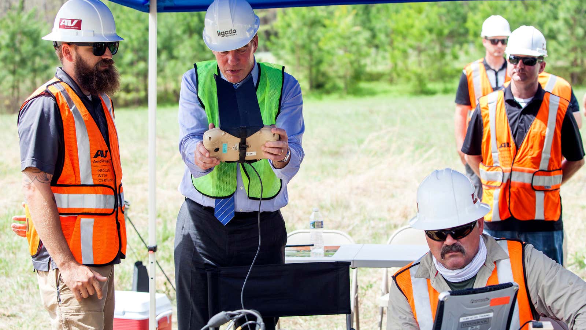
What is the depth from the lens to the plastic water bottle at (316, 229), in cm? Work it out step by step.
Opposite edges: (316, 208), (317, 257)
Physical size across the view ≈ 36.9 cm
Apparent size = sqrt((317 - 316)^2 + (257 - 208)^2) = 49 px
Focal length ≈ 610 px
Depth = focal length * physical size / apparent size = 610 * 36.9 / 49 = 459.4 cm
